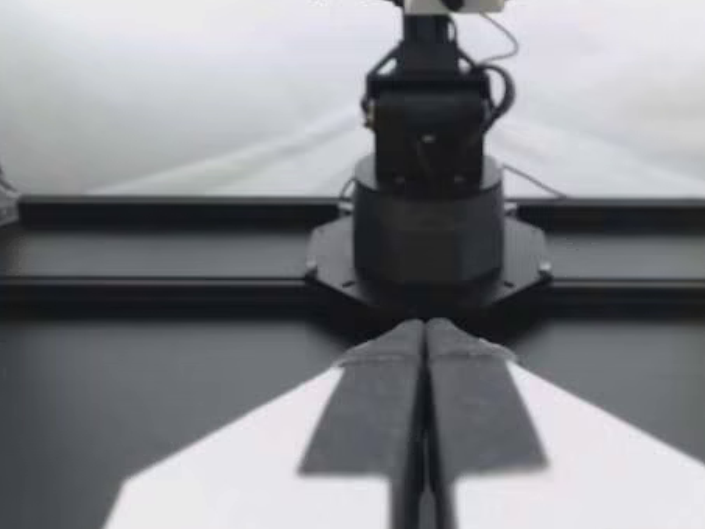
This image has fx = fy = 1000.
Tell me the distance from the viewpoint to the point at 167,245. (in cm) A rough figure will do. 90 centimetres.
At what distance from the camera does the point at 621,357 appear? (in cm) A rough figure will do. 70 centimetres.
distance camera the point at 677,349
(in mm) 710 millimetres.
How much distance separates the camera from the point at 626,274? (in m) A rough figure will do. 0.82 metres.
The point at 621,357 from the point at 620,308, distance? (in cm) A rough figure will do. 7 centimetres.
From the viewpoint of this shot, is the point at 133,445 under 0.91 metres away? Yes.
